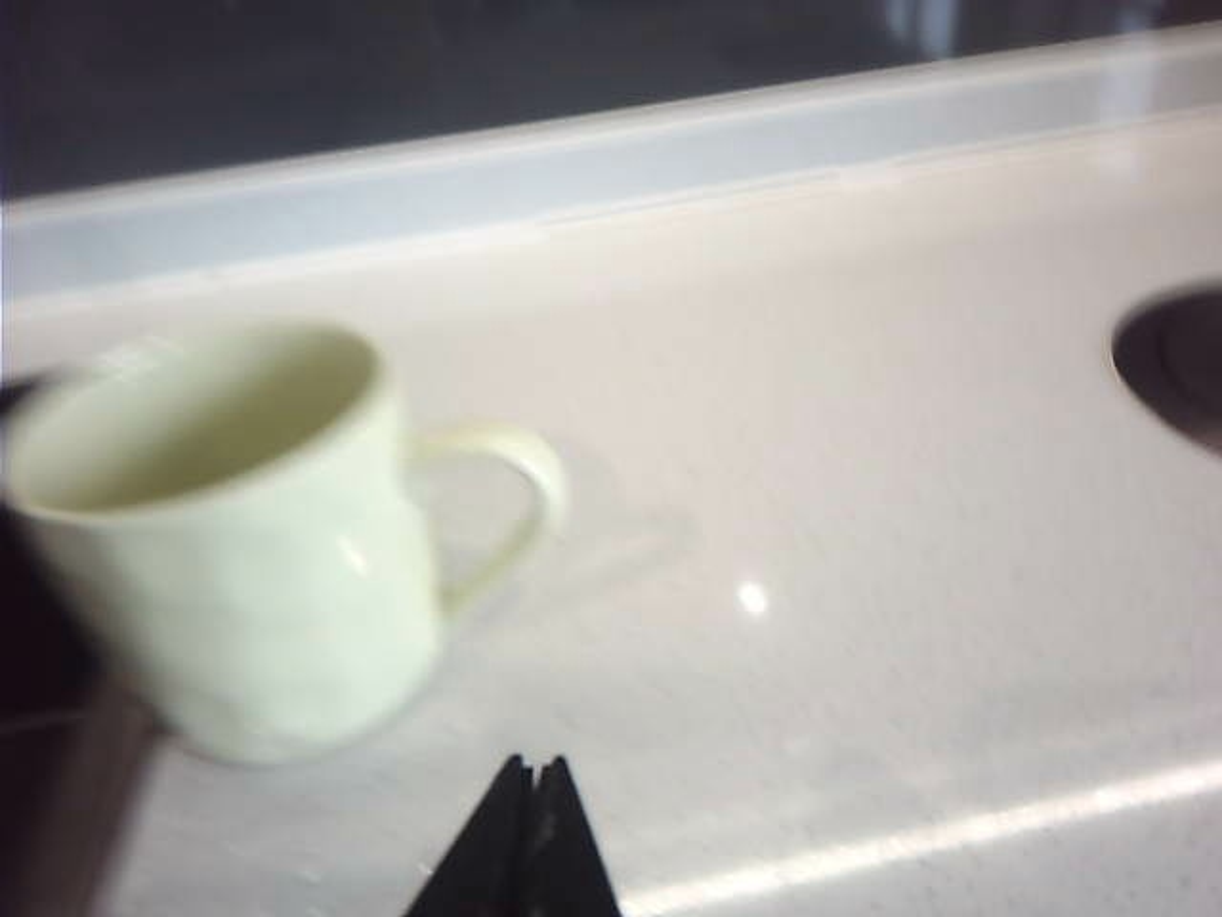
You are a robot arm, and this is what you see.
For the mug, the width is 0.088 m.
